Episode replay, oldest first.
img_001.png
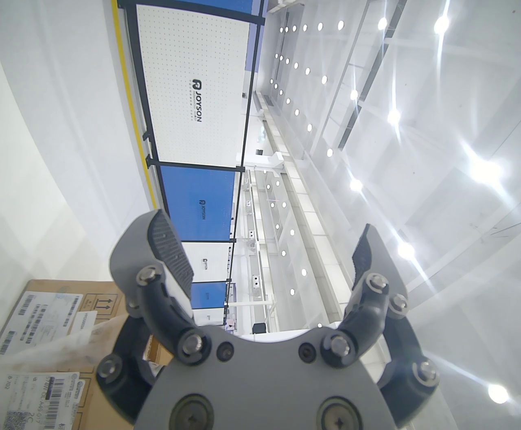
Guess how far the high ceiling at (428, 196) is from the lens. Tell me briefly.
Looks like 12.3ft.

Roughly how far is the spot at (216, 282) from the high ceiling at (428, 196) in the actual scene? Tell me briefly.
It's about 15.3ft.

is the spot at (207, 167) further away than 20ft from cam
no

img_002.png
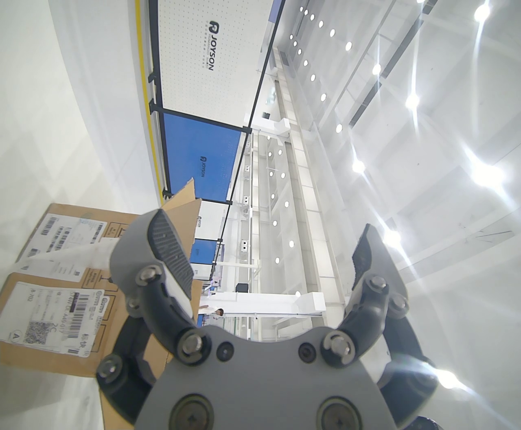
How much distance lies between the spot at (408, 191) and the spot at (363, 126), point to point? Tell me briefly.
The distance is about 7.2ft.

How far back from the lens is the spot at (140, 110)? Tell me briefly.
Estimated at 6.2ft.

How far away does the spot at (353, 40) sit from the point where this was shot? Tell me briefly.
17.0ft or so.

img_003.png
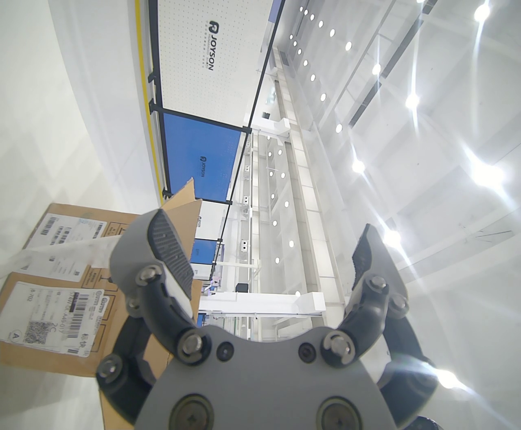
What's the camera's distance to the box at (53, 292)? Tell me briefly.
0.8ft or so.

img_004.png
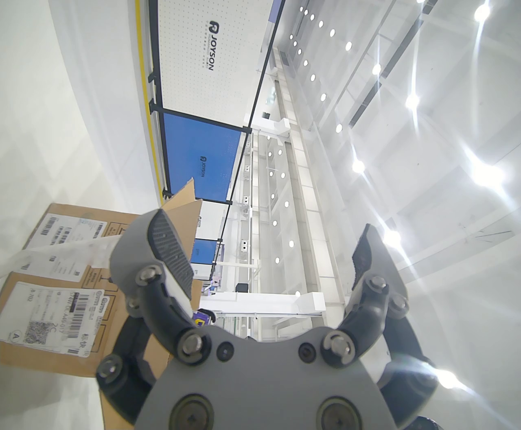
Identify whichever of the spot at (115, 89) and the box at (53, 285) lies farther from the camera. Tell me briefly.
The spot at (115, 89) sits farther back.

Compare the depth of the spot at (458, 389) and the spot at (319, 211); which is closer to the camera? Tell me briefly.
The spot at (458, 389) is closest.

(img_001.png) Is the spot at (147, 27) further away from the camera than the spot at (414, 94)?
no

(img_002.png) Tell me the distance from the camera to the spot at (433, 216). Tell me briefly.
12.2ft, roughly.

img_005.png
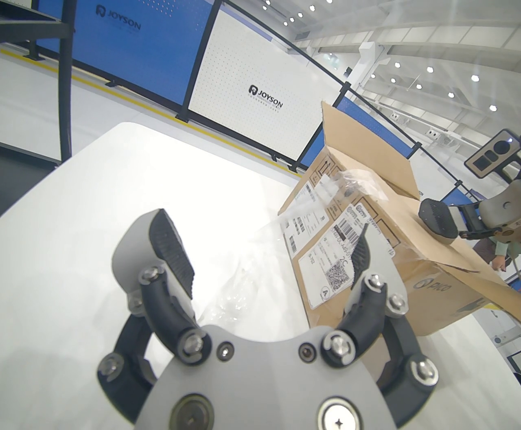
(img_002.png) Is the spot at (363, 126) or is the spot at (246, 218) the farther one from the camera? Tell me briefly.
Looks like the spot at (246, 218).

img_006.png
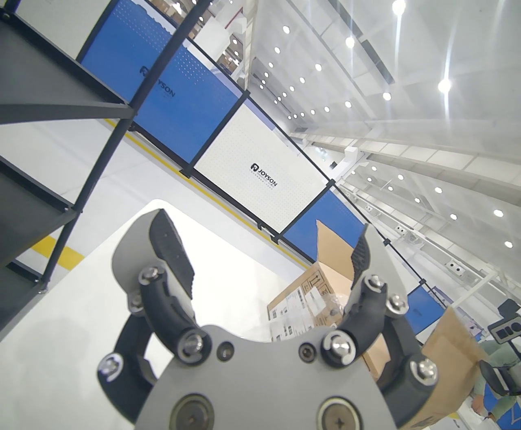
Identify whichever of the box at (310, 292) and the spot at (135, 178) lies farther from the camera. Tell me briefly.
The farther one is the spot at (135, 178).

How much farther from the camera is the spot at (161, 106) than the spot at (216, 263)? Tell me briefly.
The gap is 5.2ft.

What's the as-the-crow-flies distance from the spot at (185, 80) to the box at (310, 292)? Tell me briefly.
~7.9ft

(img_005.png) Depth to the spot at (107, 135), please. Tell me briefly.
Looks like 1.0ft.

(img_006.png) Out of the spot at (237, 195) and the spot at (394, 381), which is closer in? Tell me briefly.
The spot at (394, 381) is nearer the lens.

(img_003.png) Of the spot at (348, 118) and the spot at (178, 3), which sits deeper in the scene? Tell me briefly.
It's the spot at (348, 118).

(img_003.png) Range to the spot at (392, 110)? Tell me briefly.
The depth is 14.3ft.

